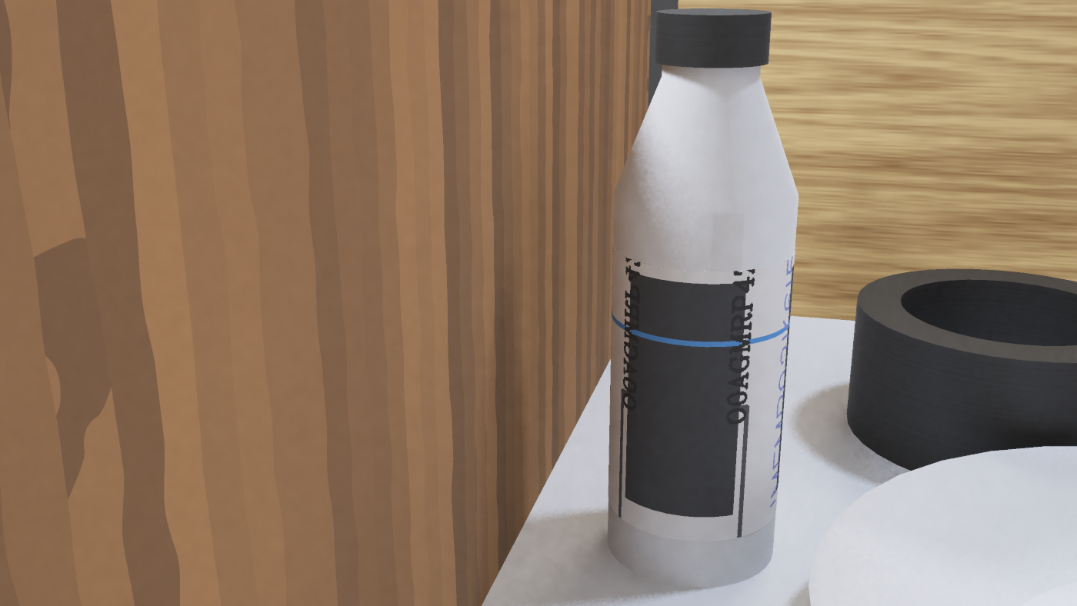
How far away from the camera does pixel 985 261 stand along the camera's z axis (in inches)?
30.93

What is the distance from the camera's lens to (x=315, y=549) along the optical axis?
195 mm

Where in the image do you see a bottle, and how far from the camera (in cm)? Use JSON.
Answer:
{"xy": [701, 310], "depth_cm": 29.0}

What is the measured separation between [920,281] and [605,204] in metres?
0.13

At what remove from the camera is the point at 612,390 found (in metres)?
0.32

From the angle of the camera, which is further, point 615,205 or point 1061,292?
point 1061,292

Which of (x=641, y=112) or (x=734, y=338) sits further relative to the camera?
(x=641, y=112)

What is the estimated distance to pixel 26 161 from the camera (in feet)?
0.38

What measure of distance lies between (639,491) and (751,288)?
0.222 feet

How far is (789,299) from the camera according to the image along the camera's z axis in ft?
1.00

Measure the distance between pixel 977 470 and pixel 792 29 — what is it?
0.49 m

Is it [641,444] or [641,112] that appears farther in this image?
[641,112]

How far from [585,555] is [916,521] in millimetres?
97

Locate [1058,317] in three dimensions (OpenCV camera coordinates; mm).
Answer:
(201, 6, 428)

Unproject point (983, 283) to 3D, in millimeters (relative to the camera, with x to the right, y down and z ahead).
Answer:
(176, -8, 438)

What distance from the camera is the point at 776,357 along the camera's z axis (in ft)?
1.00

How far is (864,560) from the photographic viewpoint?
0.966ft

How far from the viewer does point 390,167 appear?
0.22 meters
